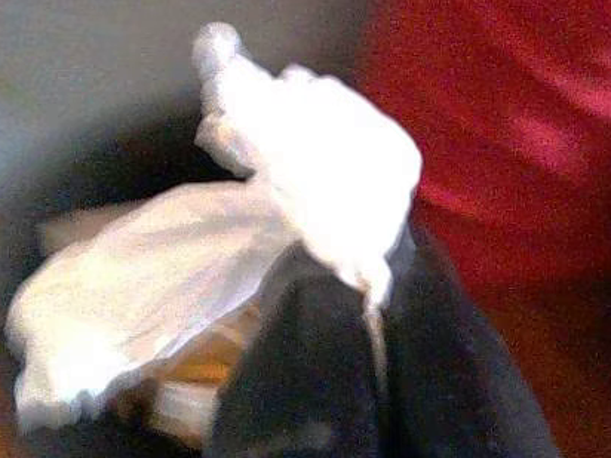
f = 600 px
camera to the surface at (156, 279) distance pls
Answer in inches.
Around 4.1 in.
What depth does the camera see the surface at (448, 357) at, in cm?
Around 6.1 cm.
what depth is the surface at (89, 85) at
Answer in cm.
Around 40.6 cm.
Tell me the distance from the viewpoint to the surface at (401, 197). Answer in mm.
Around 81 mm.
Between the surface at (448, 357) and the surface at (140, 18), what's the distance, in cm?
Around 35.1 cm.
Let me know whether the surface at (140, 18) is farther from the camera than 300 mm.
Yes.
